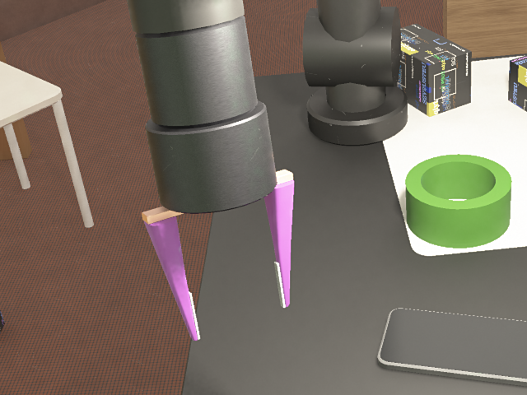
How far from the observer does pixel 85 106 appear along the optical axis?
3.44m

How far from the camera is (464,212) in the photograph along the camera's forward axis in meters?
0.86

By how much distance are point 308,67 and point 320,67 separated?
15 mm

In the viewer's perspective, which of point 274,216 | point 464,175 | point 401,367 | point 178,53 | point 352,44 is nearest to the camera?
point 178,53

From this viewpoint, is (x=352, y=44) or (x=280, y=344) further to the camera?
(x=352, y=44)

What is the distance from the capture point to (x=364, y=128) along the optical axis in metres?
1.07

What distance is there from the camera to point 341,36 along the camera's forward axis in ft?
3.38

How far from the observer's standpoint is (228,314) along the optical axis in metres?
0.84

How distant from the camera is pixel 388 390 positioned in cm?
73.5

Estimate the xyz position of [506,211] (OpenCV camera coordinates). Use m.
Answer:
(0.246, 0.014, 0.887)

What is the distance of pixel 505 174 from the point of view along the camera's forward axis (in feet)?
2.97

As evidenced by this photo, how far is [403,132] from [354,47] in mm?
137

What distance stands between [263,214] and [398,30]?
301 mm

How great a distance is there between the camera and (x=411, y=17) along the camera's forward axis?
3.83 meters

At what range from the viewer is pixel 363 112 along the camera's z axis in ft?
3.56

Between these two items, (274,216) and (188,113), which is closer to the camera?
(188,113)

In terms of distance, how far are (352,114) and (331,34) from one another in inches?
4.18

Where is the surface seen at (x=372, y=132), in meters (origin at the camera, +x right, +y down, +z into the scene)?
(0.134, -0.079, 1.074)

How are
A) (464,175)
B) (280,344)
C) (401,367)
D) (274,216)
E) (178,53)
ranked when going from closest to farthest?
(178,53) < (274,216) < (401,367) < (280,344) < (464,175)

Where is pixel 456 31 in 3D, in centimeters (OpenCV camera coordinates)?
(73.4, -63.1, 332.9)

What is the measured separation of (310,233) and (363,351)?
0.19 metres

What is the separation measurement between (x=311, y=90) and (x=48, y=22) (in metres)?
3.35
